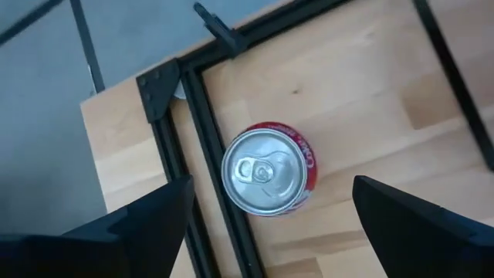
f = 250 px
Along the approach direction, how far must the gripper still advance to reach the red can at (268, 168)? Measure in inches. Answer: about 1.8 in
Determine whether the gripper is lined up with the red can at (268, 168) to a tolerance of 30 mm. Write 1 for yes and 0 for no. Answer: 1
